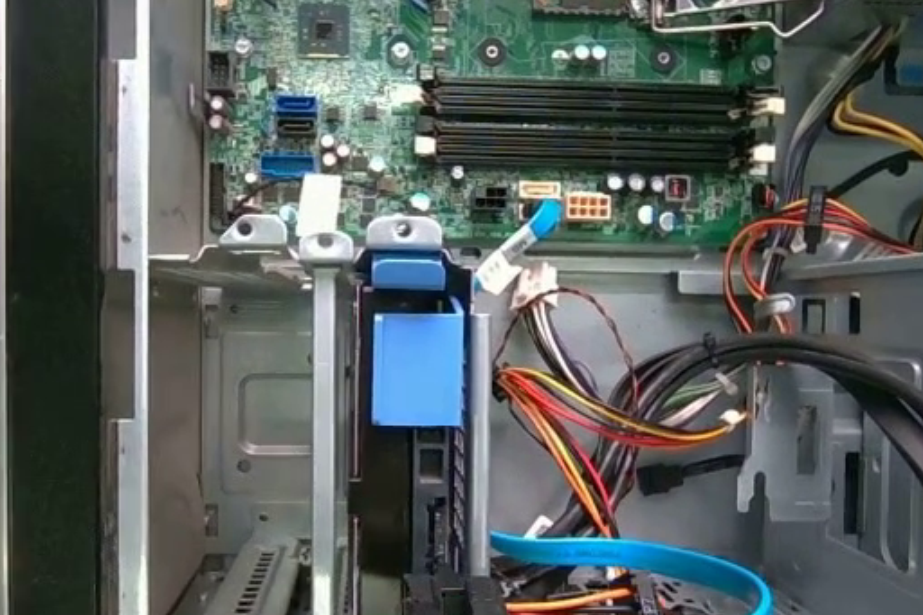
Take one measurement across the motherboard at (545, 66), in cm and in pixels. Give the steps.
Real size: about 24.2 cm
Edge pixels: (208, 64), (772, 69)
Size in pixels = sqrt((772 - 208)^2 + (69 - 64)^2) = 564 px
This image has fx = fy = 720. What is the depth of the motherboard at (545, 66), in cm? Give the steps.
Distance = focal length * real size / size in pixels = 720 * 24.2 / 564 = 30.9 cm
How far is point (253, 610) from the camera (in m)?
0.24
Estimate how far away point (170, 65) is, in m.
0.26
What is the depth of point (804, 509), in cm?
27.2
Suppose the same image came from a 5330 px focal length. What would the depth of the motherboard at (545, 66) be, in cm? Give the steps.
Distance = focal length * real size / size in pixels = 5330 * 24.2 / 564 = 228.7 cm
